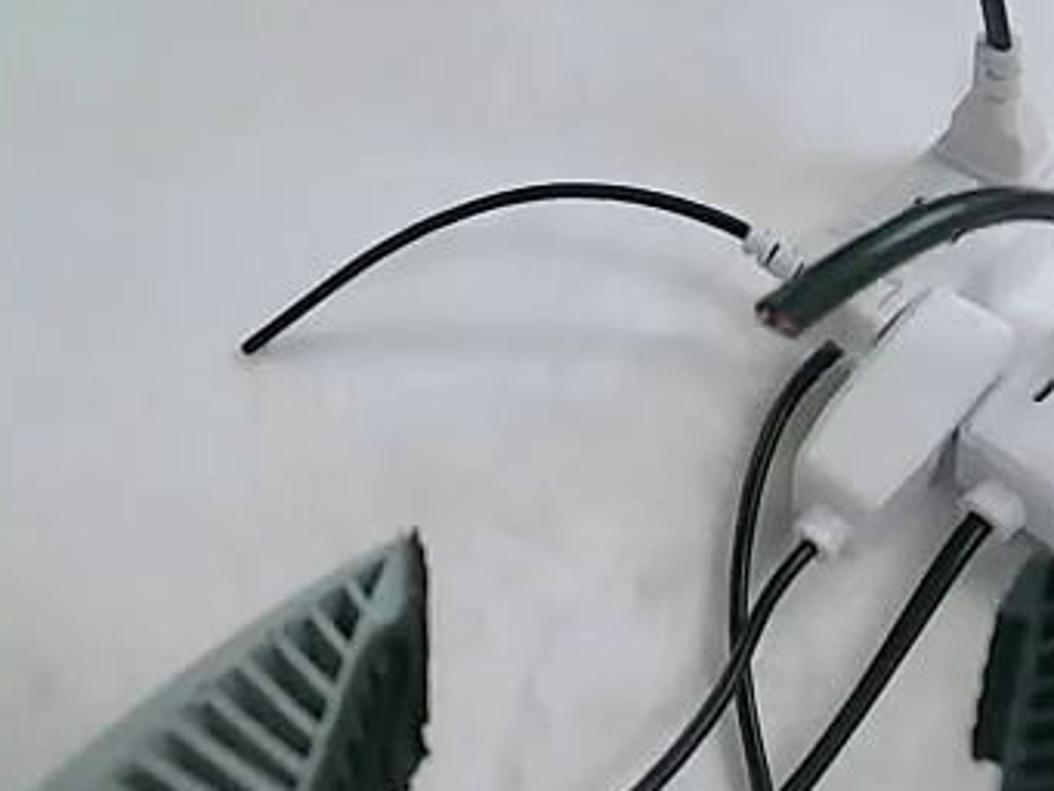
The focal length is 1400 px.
Q1. How wide do my fingers need to spread to hold the white plug @ (894, 406)? Reply in plain English.
A1. The white plug @ (894, 406) has a width of 19 mm.

Q2. Give the true size of the white plug @ (894, 406) along its longest axis. Reply in plain English.
A2. The object referred to as the white plug @ (894, 406) is roughly 53 mm long.

Q3. depth from camera for the white plug @ (894, 406)
Reply in plain English.
A3. The white plug @ (894, 406) lies at roughly 240 mm from the camera.

